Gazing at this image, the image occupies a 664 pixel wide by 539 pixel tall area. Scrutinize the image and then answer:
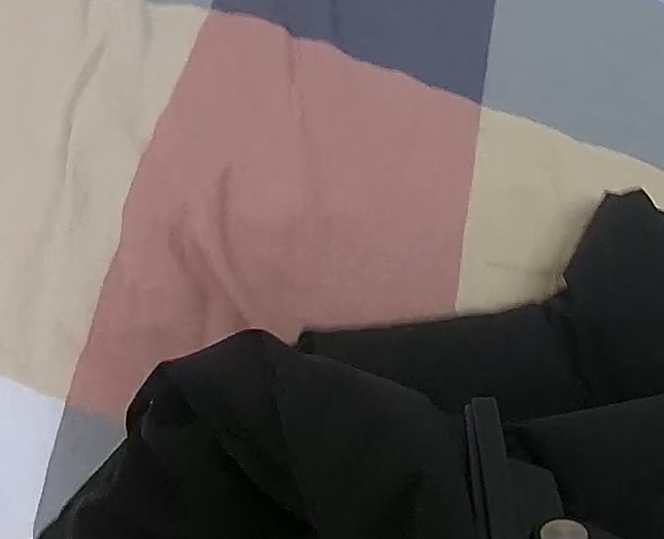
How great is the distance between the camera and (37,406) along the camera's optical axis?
0.809ft

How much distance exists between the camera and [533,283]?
282 mm

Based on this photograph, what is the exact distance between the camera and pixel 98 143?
0.981 feet

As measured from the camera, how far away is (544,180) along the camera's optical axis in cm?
30.3

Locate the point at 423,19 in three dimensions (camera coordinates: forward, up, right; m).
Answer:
(0.340, 0.152, 0.051)

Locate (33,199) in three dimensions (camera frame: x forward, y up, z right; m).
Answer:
(0.285, 0.035, -0.159)

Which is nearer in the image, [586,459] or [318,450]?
[318,450]

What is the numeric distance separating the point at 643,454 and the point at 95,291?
0.777ft

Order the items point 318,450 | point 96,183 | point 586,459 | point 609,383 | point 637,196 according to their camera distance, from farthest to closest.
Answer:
1. point 96,183
2. point 637,196
3. point 609,383
4. point 586,459
5. point 318,450

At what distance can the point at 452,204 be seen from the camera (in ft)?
0.97

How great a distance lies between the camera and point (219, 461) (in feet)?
0.41

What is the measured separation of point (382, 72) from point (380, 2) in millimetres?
57

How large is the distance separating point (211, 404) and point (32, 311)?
0.18 m

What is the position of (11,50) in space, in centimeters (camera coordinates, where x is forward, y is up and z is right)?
(32.2, 13.4, -21.0)

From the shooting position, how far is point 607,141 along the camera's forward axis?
0.31 m

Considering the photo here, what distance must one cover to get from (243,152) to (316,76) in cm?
6.2

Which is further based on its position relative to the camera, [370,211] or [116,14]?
[116,14]

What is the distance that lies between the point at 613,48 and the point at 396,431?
339mm

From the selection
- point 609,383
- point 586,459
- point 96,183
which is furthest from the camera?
point 96,183

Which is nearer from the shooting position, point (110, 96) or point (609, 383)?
point (609, 383)

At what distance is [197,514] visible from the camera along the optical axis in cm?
12.1

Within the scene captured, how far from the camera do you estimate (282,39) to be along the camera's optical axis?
0.33m

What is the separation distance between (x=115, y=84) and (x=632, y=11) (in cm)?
34.4
